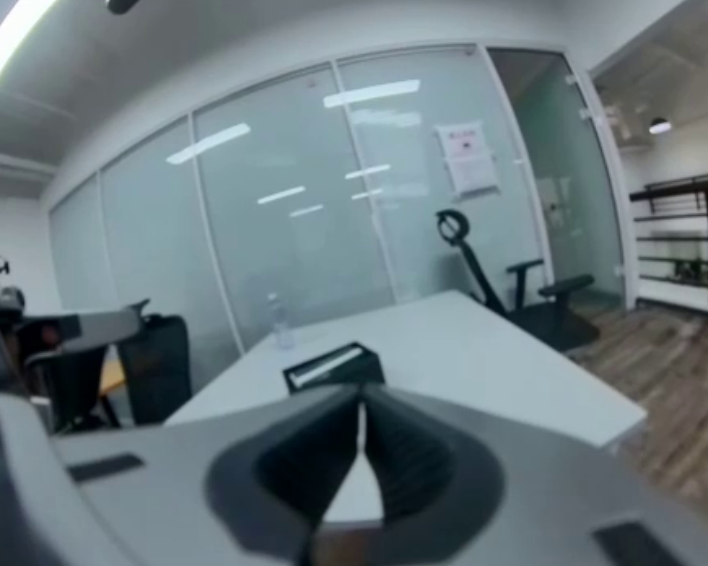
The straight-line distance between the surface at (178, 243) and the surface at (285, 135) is 1067 millimeters.
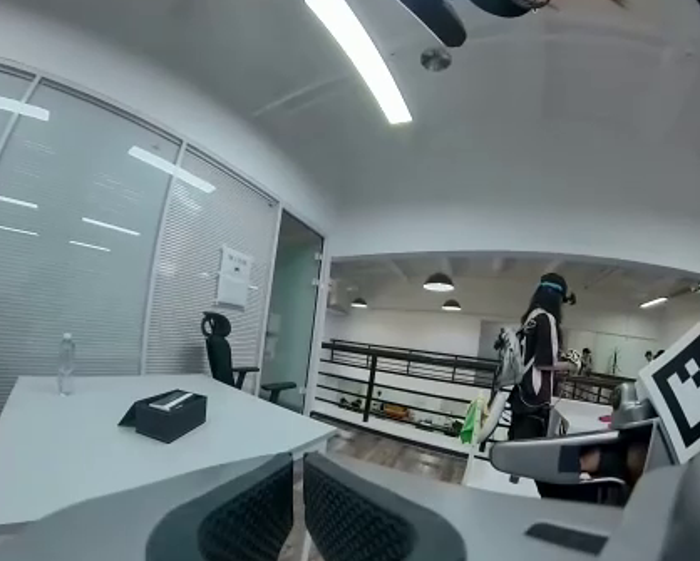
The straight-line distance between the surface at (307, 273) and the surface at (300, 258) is 215 millimeters.
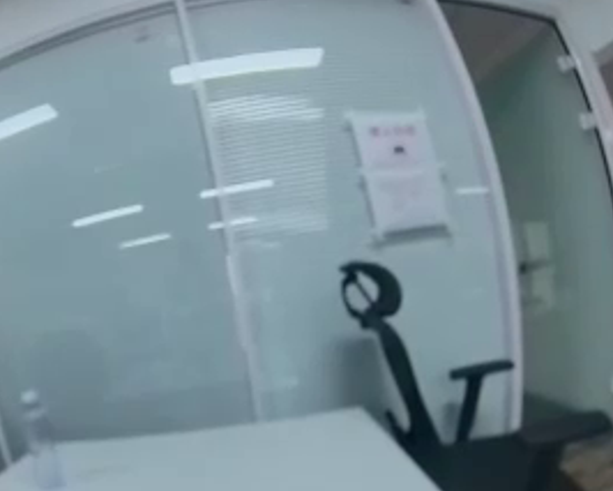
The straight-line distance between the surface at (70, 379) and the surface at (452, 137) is 1789 millimeters.
